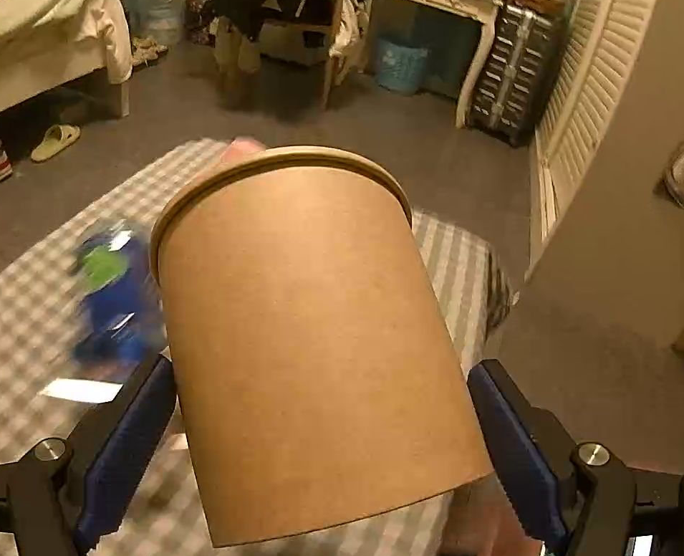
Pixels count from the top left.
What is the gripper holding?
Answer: The gripper is holding a brown paper cup.
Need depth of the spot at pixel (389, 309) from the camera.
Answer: 99 mm.
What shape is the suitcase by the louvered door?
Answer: The suitcase is rectangular.
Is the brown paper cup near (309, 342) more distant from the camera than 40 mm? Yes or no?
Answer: Yes.
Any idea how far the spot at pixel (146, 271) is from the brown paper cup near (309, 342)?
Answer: 217 mm.
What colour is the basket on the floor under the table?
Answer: The basket is blue.
